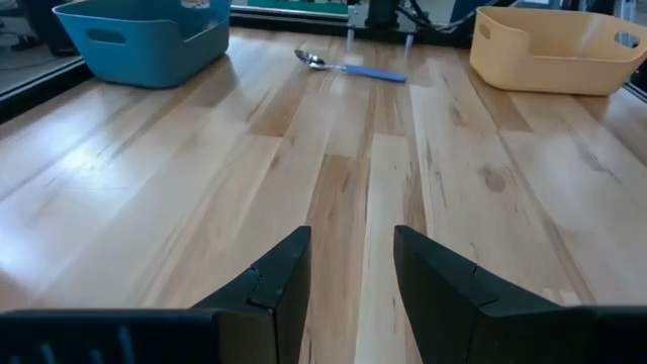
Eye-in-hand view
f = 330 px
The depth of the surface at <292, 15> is 25.7 in.
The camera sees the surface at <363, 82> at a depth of 17.7 in.
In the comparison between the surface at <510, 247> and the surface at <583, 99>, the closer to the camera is the surface at <510, 247>.
